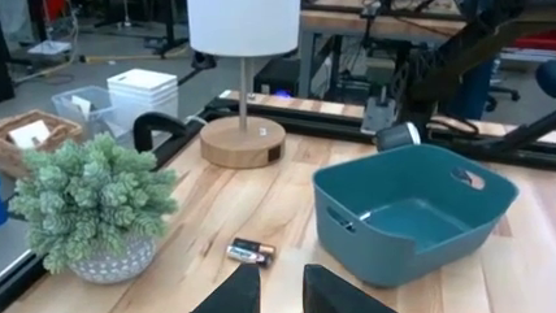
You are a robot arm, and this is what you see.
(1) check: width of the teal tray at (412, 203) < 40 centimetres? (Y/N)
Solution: Y.
